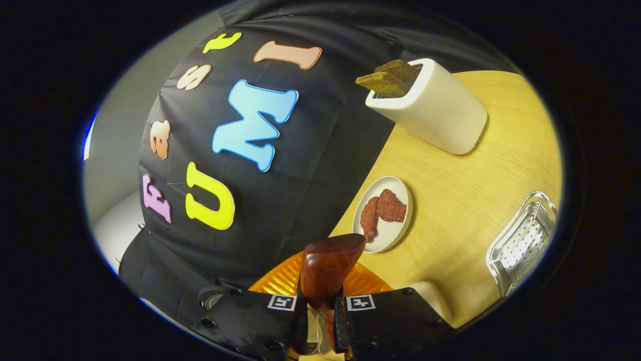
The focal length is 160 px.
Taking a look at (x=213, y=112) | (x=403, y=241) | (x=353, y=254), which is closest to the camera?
(x=353, y=254)

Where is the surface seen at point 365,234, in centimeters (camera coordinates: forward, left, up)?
(38.4, -10.9, -14.7)

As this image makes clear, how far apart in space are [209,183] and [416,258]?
0.757m

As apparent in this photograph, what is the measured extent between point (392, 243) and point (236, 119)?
68.7cm

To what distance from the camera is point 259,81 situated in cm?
48.3

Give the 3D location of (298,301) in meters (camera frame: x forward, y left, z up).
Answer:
(0.060, 0.013, -0.068)

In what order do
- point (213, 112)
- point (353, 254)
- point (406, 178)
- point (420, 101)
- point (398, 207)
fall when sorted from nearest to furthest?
point (353, 254) < point (420, 101) < point (398, 207) < point (406, 178) < point (213, 112)

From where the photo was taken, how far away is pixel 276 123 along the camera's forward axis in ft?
1.774

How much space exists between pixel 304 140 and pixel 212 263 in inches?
36.08

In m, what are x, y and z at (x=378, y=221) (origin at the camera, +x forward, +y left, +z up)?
(0.372, -0.138, -0.107)

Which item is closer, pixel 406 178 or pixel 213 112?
pixel 406 178

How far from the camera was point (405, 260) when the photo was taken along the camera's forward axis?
239mm

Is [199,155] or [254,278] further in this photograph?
[254,278]

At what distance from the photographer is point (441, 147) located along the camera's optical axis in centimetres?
22.8

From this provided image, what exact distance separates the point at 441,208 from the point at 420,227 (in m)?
0.057

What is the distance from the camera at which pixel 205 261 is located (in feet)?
2.126

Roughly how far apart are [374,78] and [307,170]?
1.512 feet

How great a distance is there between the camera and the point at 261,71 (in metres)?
0.469

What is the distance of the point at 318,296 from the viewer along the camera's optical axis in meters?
0.069

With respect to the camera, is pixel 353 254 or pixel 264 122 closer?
pixel 353 254

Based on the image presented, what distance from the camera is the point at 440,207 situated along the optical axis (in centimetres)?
22.5

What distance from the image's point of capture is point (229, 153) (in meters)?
0.560

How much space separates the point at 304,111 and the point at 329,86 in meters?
0.152
